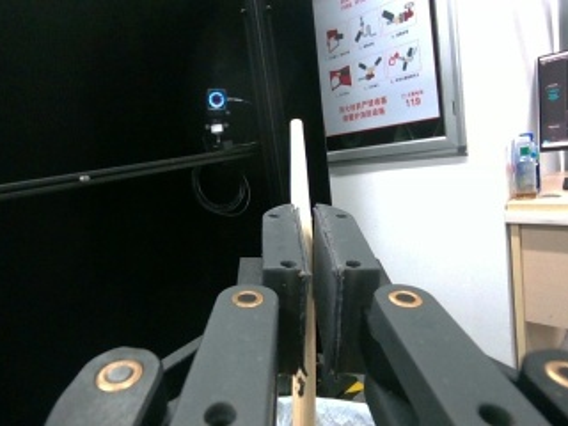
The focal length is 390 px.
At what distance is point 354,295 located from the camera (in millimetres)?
78

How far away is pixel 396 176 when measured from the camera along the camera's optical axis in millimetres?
1485

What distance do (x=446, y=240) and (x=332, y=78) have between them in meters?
0.758

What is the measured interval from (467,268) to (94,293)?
1.245m

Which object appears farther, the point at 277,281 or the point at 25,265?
the point at 25,265

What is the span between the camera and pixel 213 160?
137.3 centimetres

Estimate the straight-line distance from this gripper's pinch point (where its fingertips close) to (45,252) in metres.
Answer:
1.151

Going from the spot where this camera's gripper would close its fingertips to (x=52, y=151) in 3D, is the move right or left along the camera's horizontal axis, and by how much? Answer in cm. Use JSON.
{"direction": "left", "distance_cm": 65.0}

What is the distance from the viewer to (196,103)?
4.424 ft

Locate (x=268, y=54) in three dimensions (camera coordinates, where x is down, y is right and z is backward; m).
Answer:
(-0.589, -0.057, -1.425)

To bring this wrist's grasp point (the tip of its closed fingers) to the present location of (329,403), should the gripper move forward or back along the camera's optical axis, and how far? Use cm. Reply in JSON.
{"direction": "forward", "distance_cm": 13.9}

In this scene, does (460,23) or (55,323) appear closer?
(55,323)

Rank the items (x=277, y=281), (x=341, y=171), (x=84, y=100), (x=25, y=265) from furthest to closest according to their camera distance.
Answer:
(x=341, y=171) → (x=84, y=100) → (x=25, y=265) → (x=277, y=281)

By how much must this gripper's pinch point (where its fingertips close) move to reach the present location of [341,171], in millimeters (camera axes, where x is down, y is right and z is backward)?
(-184, 238, -1539)

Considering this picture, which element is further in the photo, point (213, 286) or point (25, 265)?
point (213, 286)

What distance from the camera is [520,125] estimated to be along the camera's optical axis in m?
1.342

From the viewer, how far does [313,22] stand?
4.875 feet

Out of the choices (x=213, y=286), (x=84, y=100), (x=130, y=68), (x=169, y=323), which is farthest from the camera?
(x=213, y=286)

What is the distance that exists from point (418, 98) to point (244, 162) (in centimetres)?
67.2

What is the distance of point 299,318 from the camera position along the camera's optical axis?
3.12 inches

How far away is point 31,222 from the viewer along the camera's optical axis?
3.348ft

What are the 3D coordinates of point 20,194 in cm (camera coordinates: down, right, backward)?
(-4.9, -69.0, -98.1)

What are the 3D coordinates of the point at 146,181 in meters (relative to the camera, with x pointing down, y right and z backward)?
(-0.101, -0.449, -1.242)

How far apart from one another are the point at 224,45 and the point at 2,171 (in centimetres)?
84.8

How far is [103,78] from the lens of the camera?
1140 mm

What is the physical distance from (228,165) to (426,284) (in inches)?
35.22

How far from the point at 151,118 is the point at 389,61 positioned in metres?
0.847
